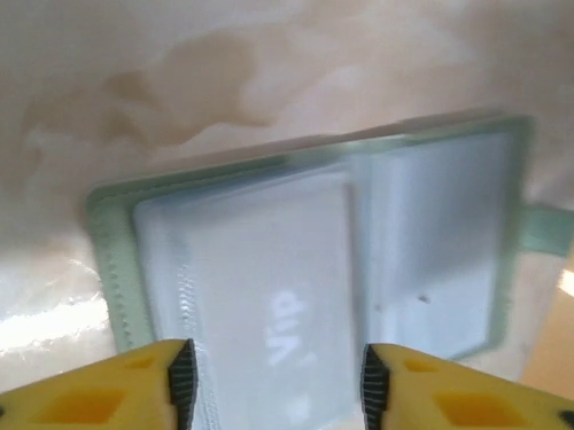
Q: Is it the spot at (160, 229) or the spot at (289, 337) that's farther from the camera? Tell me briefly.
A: Farther: the spot at (289, 337)
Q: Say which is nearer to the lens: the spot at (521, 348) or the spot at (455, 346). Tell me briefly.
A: The spot at (455, 346) sits closer.
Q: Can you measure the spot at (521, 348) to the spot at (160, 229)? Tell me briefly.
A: It's about 7.5in.
